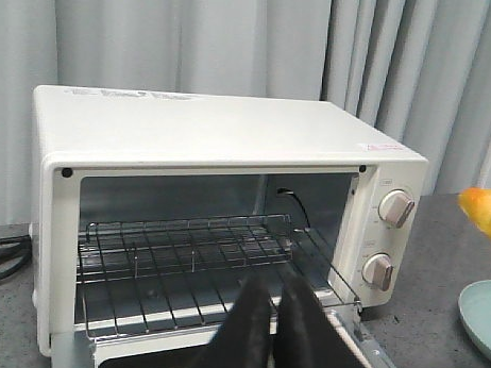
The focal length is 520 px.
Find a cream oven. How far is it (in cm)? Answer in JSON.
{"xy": [173, 197], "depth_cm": 64.3}
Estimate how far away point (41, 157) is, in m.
0.38
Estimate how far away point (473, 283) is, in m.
0.70
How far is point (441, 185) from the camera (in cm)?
104.3
